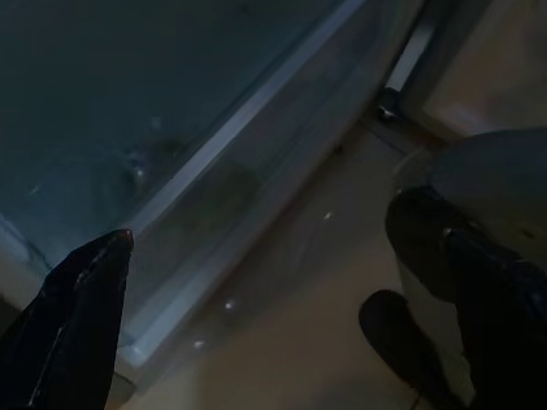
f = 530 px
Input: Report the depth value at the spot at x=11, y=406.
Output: 63 mm
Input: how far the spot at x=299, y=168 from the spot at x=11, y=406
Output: 559 mm
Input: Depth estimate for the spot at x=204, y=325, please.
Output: 614 mm
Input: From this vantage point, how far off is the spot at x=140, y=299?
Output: 489 mm
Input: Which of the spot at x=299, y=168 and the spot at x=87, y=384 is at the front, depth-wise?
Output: the spot at x=87, y=384
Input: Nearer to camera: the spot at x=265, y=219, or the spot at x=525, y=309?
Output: the spot at x=525, y=309
